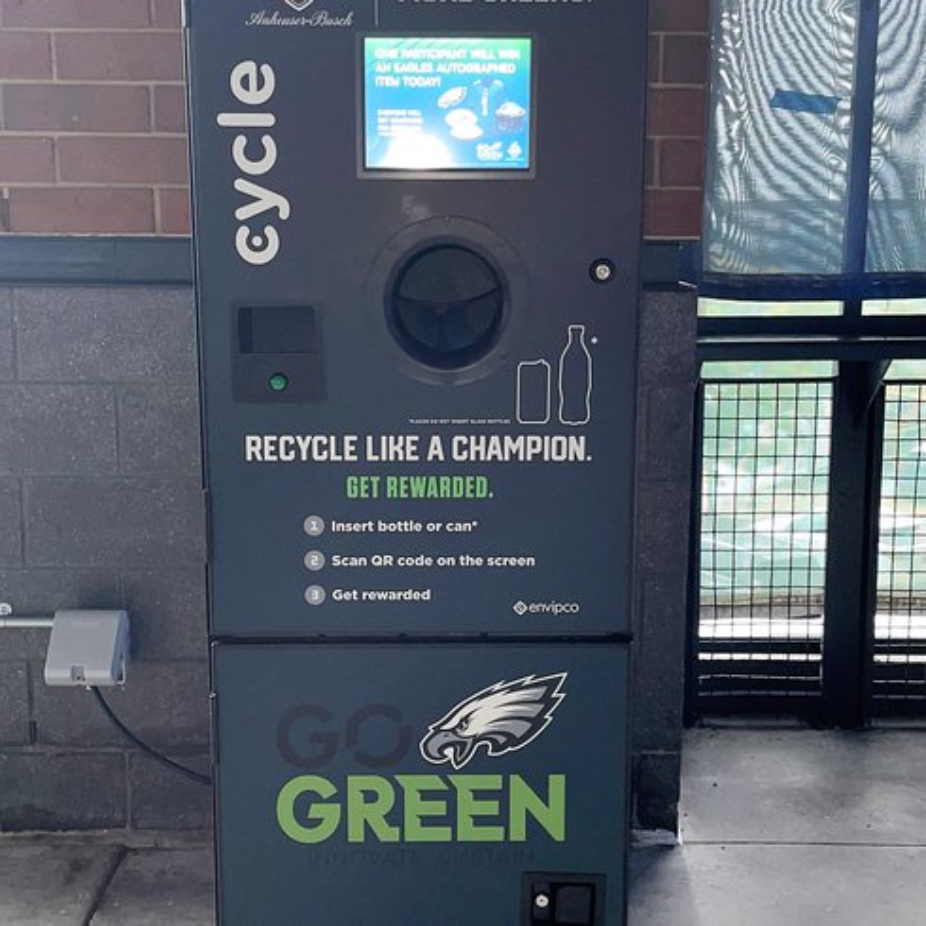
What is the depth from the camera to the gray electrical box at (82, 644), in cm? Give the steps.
Edge pixels: (46, 648), (130, 648)
Real size parallel to the image plane ≈ 16.3 cm
Size in the image = 130 − 46 = 84 px
Focal length ≈ 1300 px
Distance from the camera = focal length × real size / size in the image = 1300 × 16.3 / 84 = 252.3 cm
